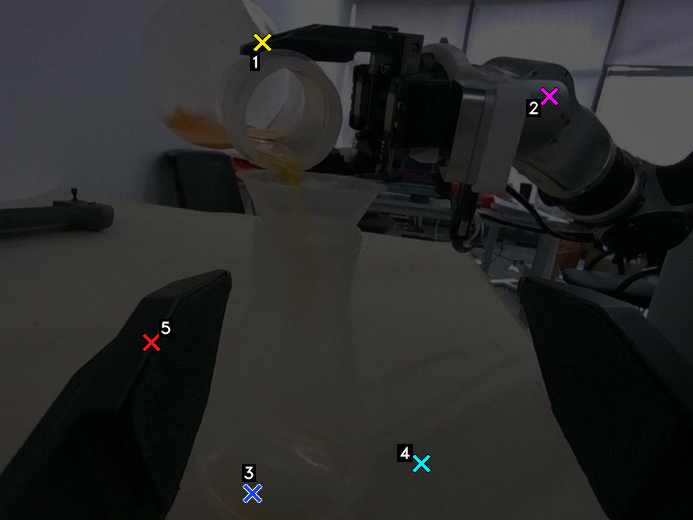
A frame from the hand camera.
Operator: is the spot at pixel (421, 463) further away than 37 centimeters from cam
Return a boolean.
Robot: false
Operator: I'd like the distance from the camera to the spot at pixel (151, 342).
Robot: 6.4 centimeters, roughly.
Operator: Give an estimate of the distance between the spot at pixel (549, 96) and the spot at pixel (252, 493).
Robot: I'd say 25.7 centimeters.
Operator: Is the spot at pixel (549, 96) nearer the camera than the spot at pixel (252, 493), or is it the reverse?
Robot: It's the spot at pixel (252, 493).
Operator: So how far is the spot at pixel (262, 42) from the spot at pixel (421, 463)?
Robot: Straight line: 21.5 centimeters.
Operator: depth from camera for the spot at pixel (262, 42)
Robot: Around 18.7 centimeters.
